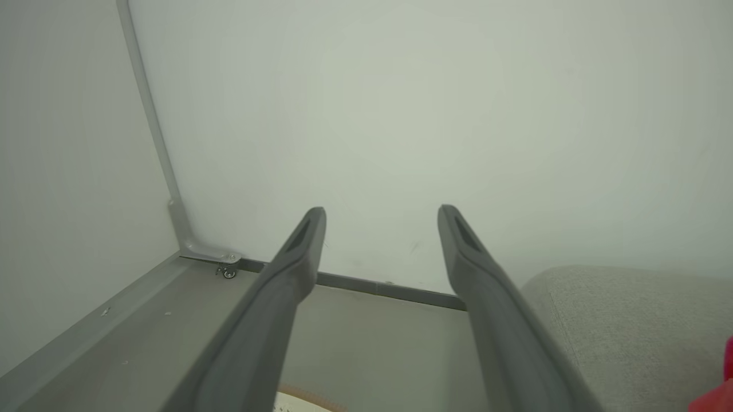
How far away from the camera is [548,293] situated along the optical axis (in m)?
0.431

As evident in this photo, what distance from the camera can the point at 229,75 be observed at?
727mm

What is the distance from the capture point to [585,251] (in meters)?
0.683

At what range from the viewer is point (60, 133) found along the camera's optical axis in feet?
2.063

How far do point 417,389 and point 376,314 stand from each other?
246 mm

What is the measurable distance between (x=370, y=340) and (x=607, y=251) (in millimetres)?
631

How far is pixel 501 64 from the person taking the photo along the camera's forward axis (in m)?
0.550

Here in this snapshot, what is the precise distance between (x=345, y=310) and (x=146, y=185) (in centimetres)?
72.2

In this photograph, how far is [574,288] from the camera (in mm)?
414

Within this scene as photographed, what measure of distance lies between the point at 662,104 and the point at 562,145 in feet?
0.573

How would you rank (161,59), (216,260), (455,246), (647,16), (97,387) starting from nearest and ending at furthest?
(455,246)
(647,16)
(97,387)
(161,59)
(216,260)

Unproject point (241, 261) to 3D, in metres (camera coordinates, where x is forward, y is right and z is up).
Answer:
(1.018, -0.453, -0.113)

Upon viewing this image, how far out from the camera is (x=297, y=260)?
89 mm

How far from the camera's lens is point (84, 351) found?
2.357ft

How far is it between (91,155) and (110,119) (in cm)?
11.7

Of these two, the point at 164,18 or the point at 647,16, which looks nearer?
the point at 647,16

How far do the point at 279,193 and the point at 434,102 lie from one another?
0.504 m

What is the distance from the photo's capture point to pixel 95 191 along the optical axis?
28.23 inches

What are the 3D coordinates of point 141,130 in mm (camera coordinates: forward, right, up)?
(824, -671, 296)

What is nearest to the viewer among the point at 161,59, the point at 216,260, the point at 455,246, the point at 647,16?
the point at 455,246

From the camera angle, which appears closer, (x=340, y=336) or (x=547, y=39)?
(x=547, y=39)

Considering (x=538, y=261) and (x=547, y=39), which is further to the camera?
(x=538, y=261)

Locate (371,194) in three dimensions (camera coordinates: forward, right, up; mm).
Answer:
(768, 13, 95)
